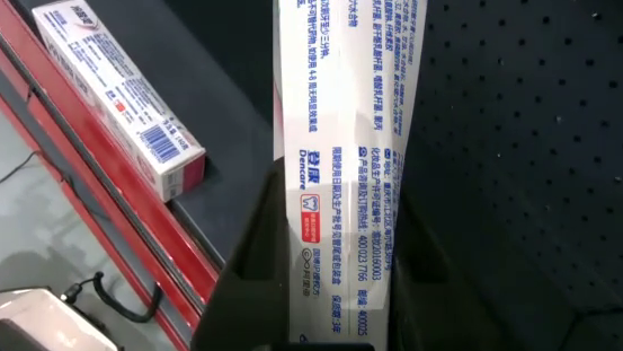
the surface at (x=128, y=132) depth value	29 cm
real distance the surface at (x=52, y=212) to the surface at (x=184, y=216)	103 cm
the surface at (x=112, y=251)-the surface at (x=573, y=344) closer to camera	the surface at (x=573, y=344)
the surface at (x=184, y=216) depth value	33 cm
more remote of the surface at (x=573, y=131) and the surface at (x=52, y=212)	the surface at (x=52, y=212)
